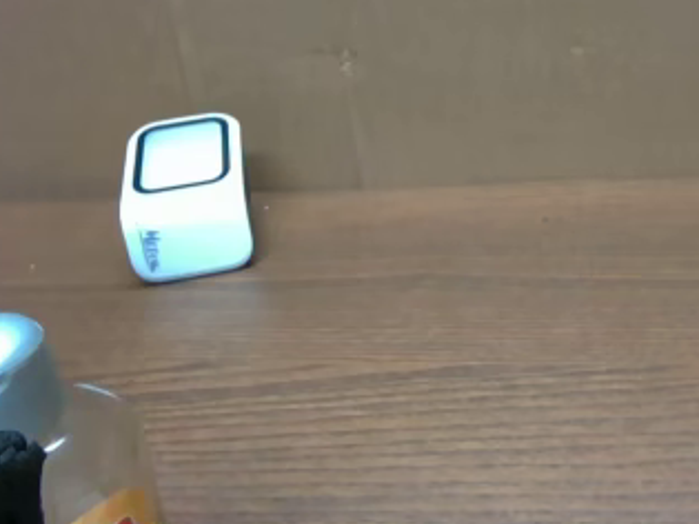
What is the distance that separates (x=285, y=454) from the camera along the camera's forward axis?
375 mm

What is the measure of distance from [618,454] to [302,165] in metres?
0.41

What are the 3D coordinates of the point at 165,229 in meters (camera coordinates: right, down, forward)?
(-0.130, -0.024, 0.532)

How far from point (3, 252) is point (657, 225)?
0.54m

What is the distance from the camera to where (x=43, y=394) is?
205 mm

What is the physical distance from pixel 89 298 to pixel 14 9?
0.975 ft

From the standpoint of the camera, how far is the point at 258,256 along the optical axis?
1.873 ft

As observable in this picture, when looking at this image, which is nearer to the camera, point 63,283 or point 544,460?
point 544,460

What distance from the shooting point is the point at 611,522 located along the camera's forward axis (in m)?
0.30

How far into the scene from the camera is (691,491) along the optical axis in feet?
1.01

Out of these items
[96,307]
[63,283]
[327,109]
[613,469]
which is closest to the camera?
[613,469]

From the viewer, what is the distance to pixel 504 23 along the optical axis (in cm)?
55.6

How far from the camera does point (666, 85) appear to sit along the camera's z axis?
0.55m

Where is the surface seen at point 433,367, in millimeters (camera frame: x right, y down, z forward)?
(49, 60, 416)

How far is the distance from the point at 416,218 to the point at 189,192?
0.18m

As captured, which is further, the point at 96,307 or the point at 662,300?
the point at 96,307

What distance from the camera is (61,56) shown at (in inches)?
26.44

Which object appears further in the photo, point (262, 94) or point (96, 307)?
point (262, 94)

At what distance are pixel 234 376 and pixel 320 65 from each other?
29.6cm

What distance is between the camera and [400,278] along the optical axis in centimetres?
50.7

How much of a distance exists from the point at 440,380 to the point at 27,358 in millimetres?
247

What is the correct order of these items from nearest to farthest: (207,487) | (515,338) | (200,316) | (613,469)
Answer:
(613,469), (207,487), (515,338), (200,316)

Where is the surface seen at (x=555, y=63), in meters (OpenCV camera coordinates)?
(0.168, -0.161, 0.561)
